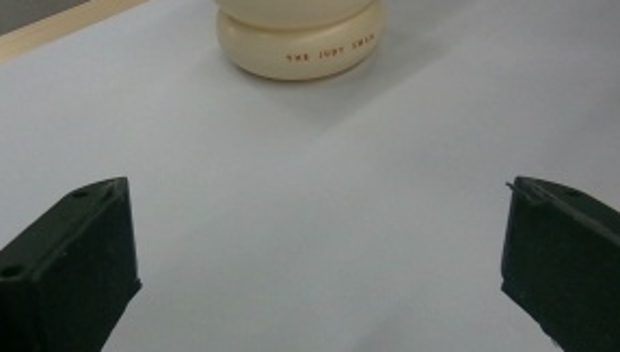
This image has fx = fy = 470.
Is the surface at column 571, row 249 nearer to the camera than the holder at column 301, row 7, or the other way round?
The surface at column 571, row 249 is in front.
Is the surface at column 35, row 281 nearer to the camera than the surface at column 586, row 102, or the other way round?
The surface at column 35, row 281 is in front.
Is the surface at column 247, row 271 nearer to the camera than the surface at column 599, row 169, or the other way round?
The surface at column 247, row 271 is in front.
Estimate the camera's range to the surface at column 379, row 126.
24.6 cm or so.
In this photo, does the surface at column 532, row 113 lie less than 20 cm from the point the shot was taken from?
No.
